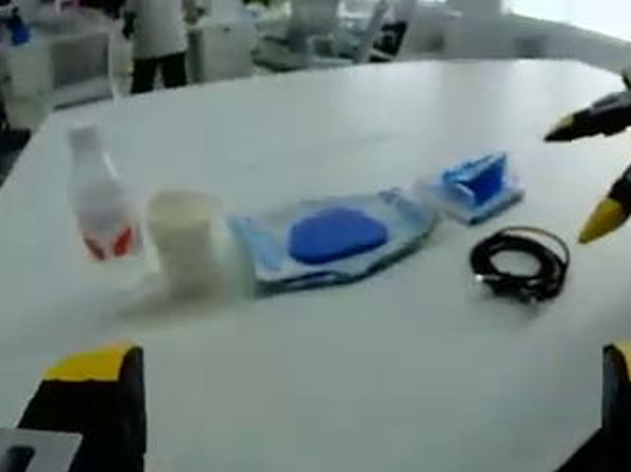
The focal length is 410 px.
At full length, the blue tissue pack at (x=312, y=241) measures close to twenty centimetres.
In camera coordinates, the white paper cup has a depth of thirty-three centimetres.
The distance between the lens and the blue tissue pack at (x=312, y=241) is forty-two centimetres.
